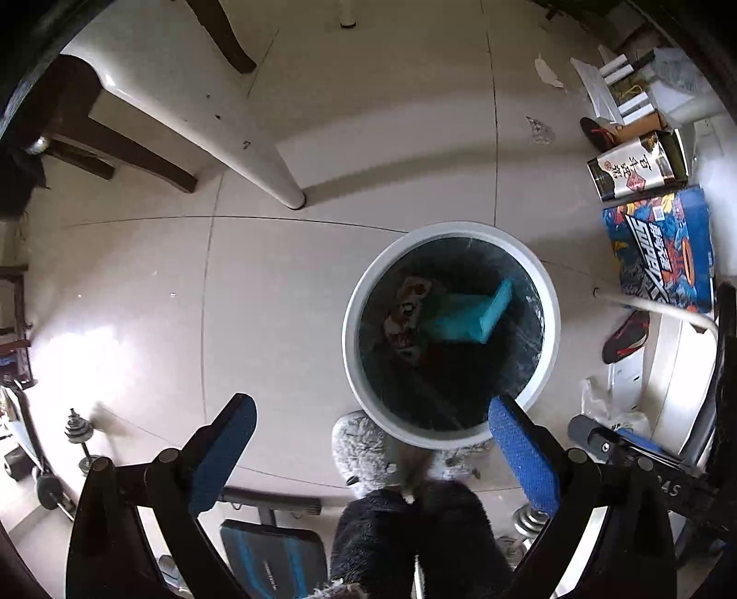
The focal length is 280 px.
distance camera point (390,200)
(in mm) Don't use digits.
Five hundred thirty-two millimetres.
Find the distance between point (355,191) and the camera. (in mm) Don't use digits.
Five hundred twenty-nine millimetres.
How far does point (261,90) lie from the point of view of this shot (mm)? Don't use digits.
Four hundred ninety-three millimetres.
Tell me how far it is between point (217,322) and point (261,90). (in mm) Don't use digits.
Five hundred sixty-eight millimetres.
